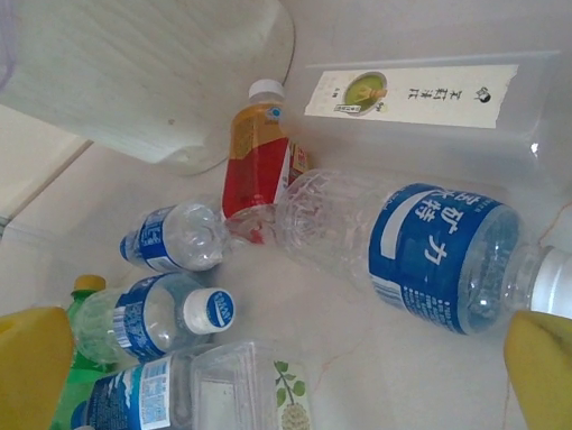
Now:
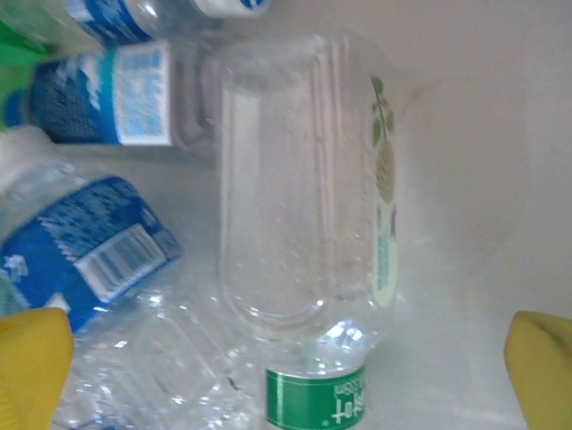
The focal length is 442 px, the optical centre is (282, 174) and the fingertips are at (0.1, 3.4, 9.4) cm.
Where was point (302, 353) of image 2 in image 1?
out of view
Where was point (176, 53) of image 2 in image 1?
[175, 362]
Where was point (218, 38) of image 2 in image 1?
[200, 349]
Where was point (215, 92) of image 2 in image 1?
[192, 385]
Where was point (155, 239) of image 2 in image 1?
out of view
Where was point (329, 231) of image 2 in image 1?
out of view
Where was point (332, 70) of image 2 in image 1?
[246, 363]
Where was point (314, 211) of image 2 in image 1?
out of view
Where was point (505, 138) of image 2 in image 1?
[375, 388]
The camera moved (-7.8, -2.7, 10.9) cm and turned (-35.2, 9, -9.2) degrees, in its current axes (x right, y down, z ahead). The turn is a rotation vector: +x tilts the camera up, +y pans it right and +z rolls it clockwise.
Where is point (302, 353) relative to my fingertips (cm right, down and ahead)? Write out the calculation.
In image 1: out of view, so can't triangulate
Depth by eye ≈ 14.2 cm
Right of the camera = (x - centre x) * depth / focal length = (302 - 282) * 14.2 / 442 = 0.6 cm
Down from the camera = (y - centre y) * depth / focal length = (353 - 174) * 14.2 / 442 = 5.8 cm
Offset = (right, down, depth) - fingertips = (0.6, 5.8, 14.2) - (0.1, 3.4, 9.4) = (0.5, 2.4, 4.8) cm
Between the fingers? no
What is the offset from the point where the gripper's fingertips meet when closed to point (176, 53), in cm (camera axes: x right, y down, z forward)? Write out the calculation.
In image 1: (175, 362)
Lens distortion: small
Without the rotation = (175, 362) rotated by (35.2, -9, 9.2) degrees = (97, 56)
Parallax in x = 97 - 176 = -79 px
Pixels from centre = 97 - 282 = -185 px
Depth = (focal length * move right - pixels from centre * move ahead) / parallax = (442 * (-7.8) - (-185) * 10.9) / (-79) = (-3447.6 - (-2016.5)) / (-79) = -1431.1 / (-79) = 18.1 cm
Right of the camera = (x - centre x) * depth / focal length = (176 - 282) * 18.1 / 442 = -4.3 cm
Down from the camera = (y - centre y) * depth / focal length = (53 - 174) * 18.1 / 442 = -5.0 cm
Offset = (right, down, depth) - fingertips = (-4.3, -5.0, 18.1) - (0.1, 3.4, 9.4) = (-4.4, -8.4, 8.7) cm
Between the fingers? no
